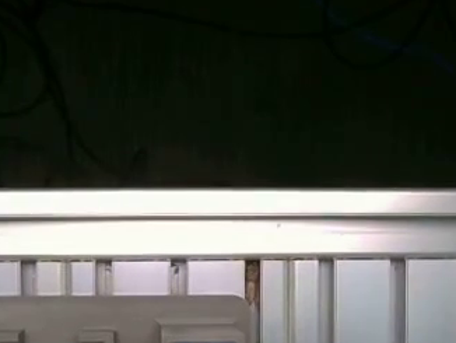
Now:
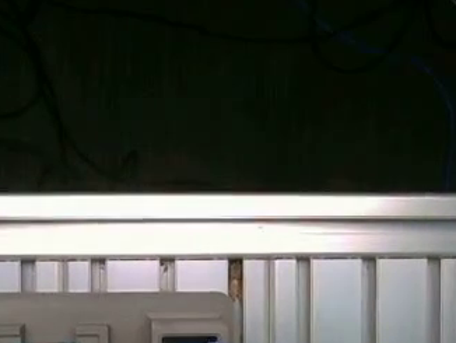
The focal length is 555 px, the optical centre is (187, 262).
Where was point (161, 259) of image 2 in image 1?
[172, 260]
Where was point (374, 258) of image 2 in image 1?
[402, 258]
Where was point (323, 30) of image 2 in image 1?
[337, 24]
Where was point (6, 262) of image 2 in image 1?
[5, 263]
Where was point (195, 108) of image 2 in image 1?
[205, 105]
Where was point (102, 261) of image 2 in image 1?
[108, 262]
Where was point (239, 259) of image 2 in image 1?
[257, 260]
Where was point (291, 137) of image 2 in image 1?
[304, 135]
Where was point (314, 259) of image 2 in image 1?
[337, 260]
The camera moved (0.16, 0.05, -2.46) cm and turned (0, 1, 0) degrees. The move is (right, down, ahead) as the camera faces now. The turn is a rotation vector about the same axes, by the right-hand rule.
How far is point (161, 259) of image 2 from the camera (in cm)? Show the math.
Match in image 1: (172, 260)
Lens distortion: small
Corrected for the turn = (172, 260) rotated by (0, -1, 0) degrees = (162, 260)
Parallax in x = 162 - 161 = 1 px, too small to triangulate
Depth by eye ~ 32.2 cm
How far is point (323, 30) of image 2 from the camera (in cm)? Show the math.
Match in image 1: (337, 24)
Lens distortion: small
Corrected for the turn = (337, 24) rotated by (0, -1, 0) degrees = (327, 25)
Parallax in y = 25 - 30 = -5 px, too small to triangulate
Depth by eye ~ 116.3 cm
